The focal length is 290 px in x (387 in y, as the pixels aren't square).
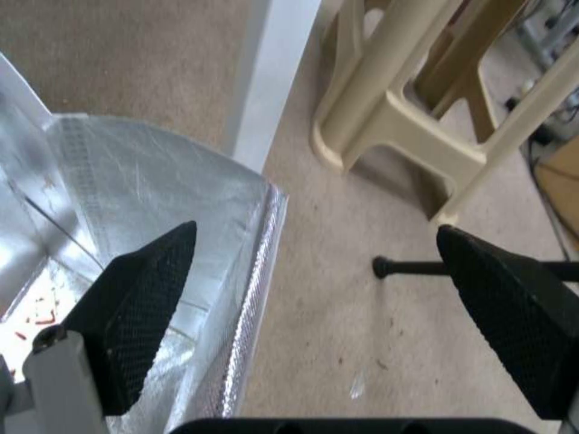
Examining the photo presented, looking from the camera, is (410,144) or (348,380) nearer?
(348,380)

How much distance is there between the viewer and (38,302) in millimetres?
297

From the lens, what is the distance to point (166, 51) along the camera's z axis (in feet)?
1.72

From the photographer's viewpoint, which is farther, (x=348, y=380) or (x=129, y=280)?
(x=348, y=380)

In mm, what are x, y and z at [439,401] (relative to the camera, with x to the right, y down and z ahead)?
(216, 201, 427)

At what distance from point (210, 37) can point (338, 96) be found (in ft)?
0.94

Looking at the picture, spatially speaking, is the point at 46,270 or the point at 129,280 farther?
the point at 46,270

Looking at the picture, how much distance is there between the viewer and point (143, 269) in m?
0.08

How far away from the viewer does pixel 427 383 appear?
430 millimetres

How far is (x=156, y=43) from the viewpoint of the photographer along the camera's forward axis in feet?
1.73

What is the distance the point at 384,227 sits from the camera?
52.4 cm

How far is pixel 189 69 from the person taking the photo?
1.729ft

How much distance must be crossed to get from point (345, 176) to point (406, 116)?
0.13 m

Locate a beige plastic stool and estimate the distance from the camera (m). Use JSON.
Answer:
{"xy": [392, 103], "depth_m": 0.449}

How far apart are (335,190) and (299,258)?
5.21 inches

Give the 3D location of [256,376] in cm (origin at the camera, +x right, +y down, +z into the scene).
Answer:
(-4.4, 14.1, 34.8)

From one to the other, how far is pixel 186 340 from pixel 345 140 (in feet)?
1.14

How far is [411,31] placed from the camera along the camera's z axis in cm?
39.0
